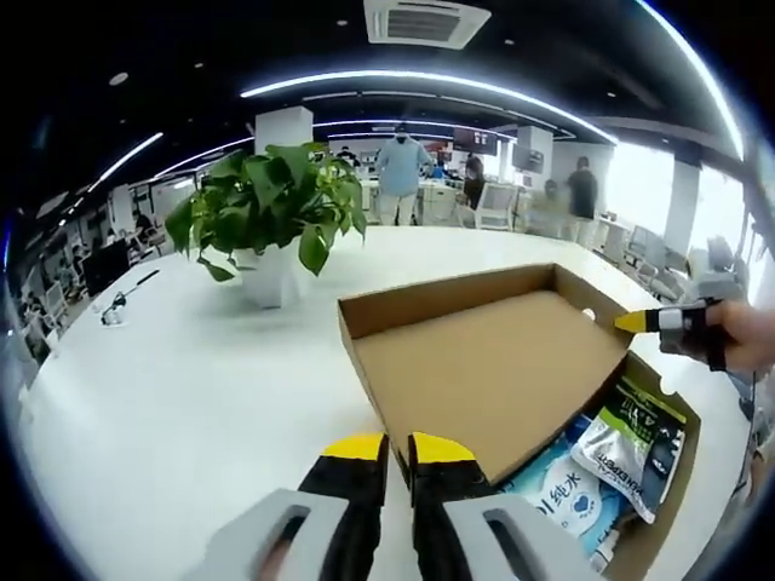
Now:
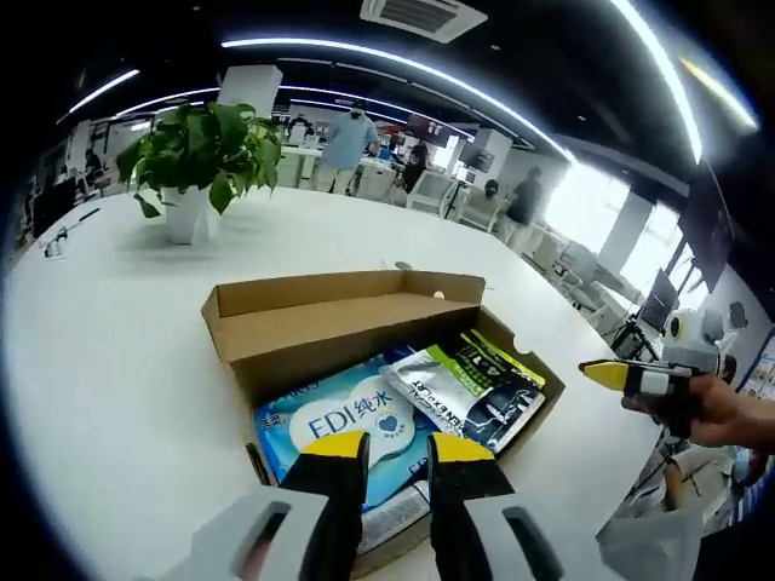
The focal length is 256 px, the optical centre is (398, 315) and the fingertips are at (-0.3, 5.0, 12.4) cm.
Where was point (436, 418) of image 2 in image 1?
[619, 486]
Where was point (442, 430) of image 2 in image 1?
[626, 495]
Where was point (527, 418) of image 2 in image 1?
[677, 461]
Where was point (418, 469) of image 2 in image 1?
[604, 536]
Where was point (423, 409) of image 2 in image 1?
[606, 480]
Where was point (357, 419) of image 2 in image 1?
[555, 509]
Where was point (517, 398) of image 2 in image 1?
[671, 445]
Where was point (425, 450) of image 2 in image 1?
[610, 517]
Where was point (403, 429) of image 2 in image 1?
[594, 505]
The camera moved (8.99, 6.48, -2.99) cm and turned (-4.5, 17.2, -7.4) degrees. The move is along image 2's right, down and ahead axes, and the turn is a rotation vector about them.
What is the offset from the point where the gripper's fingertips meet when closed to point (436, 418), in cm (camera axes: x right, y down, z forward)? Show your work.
Match in image 1: (619, 486)
Lens distortion: too large to triangulate
Depth by eye ≈ 19.2 cm
Right of the camera ≈ 3.0 cm
Down from the camera ≈ 8.2 cm
Offset = (right, down, depth) − fingertips = (3.0, 8.2, 19.2) − (-0.3, 5.0, 12.4) = (3.3, 3.2, 6.8) cm
Between the fingers? no
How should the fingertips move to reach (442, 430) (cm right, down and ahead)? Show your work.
Match in image 1: (626, 495)
Lens distortion: too large to triangulate
Depth by eye ≈ 18.2 cm
Right of the camera ≈ 3.4 cm
Down from the camera ≈ 8.9 cm
Offset = (right, down, depth) − fingertips = (3.4, 8.9, 18.2) − (-0.3, 5.0, 12.4) = (3.7, 3.9, 5.8) cm
Between the fingers? no
